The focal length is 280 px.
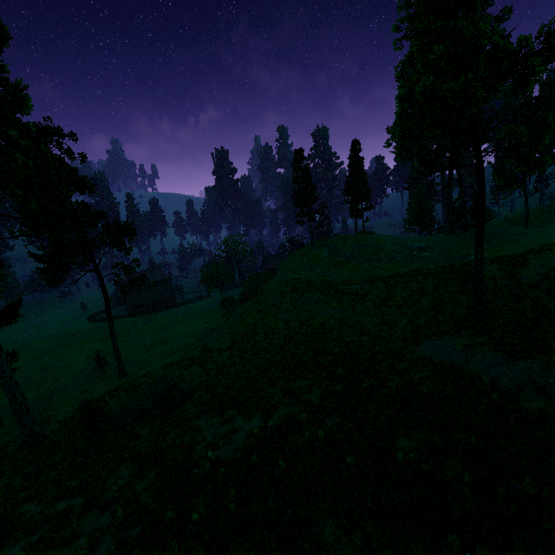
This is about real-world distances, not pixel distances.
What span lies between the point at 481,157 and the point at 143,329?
6267cm

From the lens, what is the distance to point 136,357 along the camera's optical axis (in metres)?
43.9

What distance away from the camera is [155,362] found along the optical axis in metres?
38.4

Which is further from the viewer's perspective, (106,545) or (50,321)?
(50,321)

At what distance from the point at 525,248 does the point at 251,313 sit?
104 feet

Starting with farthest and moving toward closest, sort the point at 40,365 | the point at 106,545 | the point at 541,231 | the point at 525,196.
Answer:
the point at 525,196 > the point at 40,365 > the point at 541,231 > the point at 106,545

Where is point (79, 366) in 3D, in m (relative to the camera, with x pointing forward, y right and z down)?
(45.50, -32.49, 14.57)

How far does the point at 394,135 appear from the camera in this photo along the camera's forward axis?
1730cm

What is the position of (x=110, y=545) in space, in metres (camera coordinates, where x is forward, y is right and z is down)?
(8.73, -5.25, 8.45)

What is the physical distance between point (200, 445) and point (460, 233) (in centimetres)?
5002

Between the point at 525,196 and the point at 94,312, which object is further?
the point at 94,312

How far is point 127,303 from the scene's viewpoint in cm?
7656

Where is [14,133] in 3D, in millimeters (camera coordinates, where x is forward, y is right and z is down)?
(19844, -18821, -10325)

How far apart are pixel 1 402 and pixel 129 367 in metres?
16.7

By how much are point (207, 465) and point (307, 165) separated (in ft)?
148

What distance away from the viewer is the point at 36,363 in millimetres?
49719

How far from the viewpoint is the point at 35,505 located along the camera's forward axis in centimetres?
1477

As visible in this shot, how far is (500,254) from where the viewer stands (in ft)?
104

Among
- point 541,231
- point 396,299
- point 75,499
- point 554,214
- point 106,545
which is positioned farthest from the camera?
point 554,214

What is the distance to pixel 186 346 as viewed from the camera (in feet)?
132

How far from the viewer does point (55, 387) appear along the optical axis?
1538 inches

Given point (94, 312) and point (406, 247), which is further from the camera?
point (94, 312)

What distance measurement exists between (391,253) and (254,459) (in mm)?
38959
